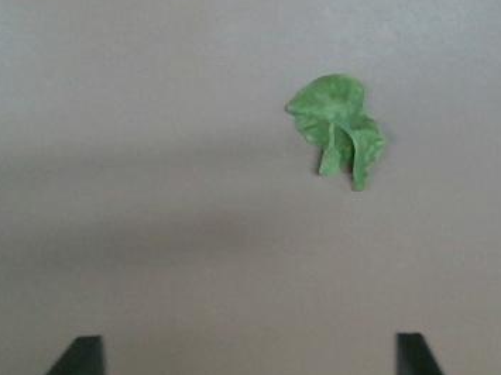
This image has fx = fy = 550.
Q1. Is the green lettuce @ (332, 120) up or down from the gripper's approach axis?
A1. Up.

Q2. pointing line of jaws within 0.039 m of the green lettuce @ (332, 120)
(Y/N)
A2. N.

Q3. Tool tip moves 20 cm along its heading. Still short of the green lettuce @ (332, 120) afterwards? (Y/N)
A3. Y.

